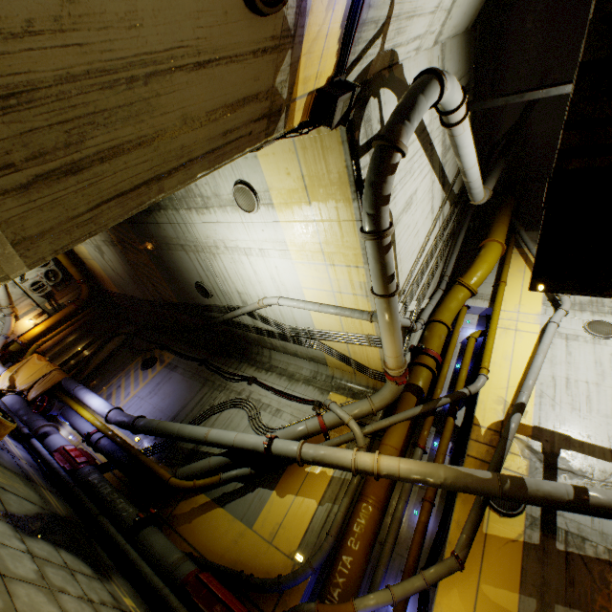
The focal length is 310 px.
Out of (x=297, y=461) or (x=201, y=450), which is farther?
(x=201, y=450)

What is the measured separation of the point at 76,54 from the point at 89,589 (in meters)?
6.72

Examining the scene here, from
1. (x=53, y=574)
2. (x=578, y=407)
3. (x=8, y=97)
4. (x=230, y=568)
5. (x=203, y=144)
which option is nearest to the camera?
(x=8, y=97)

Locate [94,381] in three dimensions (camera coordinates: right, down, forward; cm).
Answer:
(-1014, 360, 1466)

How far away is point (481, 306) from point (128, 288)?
55.8 feet

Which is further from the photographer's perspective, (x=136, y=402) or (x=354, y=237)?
(x=136, y=402)

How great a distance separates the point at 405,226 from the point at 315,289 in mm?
3095

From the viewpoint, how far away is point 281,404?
1073cm

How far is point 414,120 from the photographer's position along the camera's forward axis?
5.22m

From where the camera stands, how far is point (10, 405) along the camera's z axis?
41.7 ft

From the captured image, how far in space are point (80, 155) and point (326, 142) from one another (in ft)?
15.4

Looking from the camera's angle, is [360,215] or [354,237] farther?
[354,237]

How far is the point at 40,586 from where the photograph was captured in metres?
3.81

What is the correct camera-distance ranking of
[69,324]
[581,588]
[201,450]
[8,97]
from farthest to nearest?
[69,324] → [201,450] → [581,588] → [8,97]

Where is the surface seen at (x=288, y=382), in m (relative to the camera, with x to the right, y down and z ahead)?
(-0.66, 2.84, 11.43)

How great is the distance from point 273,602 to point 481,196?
13596 mm

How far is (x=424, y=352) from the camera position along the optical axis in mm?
10383

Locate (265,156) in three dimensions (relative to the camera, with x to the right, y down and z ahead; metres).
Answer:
(-0.89, -3.26, 6.67)

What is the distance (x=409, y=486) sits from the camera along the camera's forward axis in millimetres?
7785

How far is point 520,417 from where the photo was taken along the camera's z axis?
788cm

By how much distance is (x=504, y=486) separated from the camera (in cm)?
622

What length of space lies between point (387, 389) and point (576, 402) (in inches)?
195

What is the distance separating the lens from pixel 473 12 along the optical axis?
10320mm
